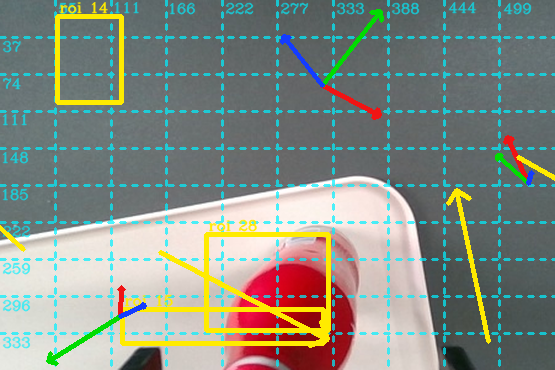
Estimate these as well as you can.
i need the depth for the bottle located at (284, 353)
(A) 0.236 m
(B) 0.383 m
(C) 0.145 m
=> C
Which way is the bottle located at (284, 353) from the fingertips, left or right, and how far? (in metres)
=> left by 0.003 m
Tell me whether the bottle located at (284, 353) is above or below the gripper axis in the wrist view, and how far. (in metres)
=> up by 0.006 m
